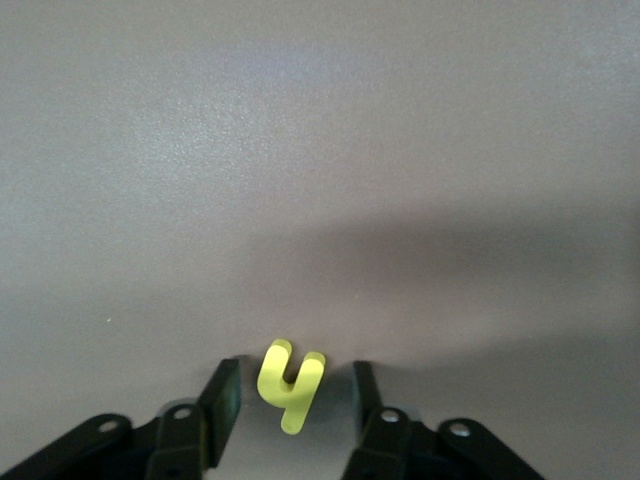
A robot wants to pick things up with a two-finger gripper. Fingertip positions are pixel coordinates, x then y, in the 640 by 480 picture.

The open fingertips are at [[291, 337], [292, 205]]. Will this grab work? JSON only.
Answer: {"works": false, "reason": "misses"}

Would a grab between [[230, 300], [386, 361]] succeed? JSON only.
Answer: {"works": false, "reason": "misses"}

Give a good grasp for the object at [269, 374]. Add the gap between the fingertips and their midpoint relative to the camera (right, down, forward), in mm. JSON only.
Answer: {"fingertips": [[235, 363], [339, 404]], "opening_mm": 46, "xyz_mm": [-14, 58, 158]}

